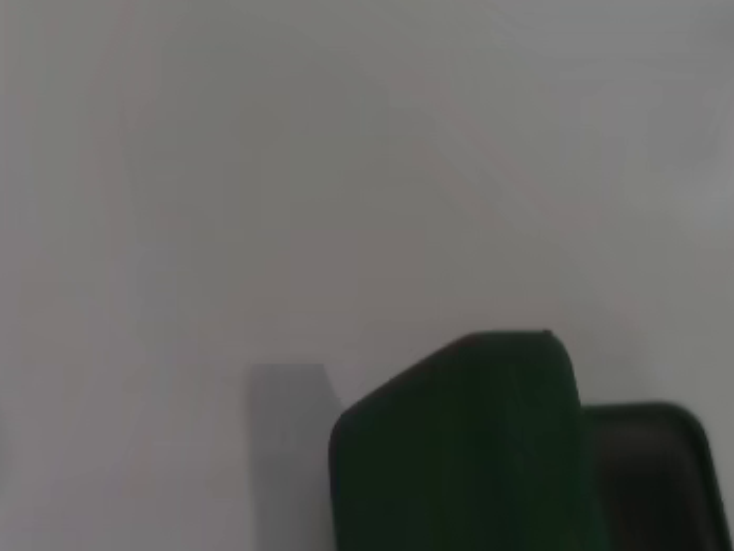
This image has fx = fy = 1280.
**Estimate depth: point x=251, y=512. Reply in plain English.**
Seen from the camera, point x=251, y=512 lies at a depth of 26.3 centimeters.

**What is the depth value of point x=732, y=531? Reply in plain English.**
The depth at point x=732, y=531 is 28.3 centimeters.

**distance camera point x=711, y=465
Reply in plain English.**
From where the picture was taken, point x=711, y=465 is about 28.4 centimeters away.

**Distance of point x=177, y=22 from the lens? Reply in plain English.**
The photo places point x=177, y=22 at a depth of 29.6 centimeters.

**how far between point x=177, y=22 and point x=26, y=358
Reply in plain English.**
The real-world distance between point x=177, y=22 and point x=26, y=358 is approximately 8.8 centimeters.

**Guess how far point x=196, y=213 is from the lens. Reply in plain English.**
Point x=196, y=213 is at a depth of 28.1 centimeters.

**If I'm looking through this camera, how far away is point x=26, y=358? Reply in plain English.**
The depth at point x=26, y=358 is 26.3 centimeters.

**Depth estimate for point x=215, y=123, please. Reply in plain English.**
Relative to the camera, point x=215, y=123 sits at a depth of 28.9 centimeters.

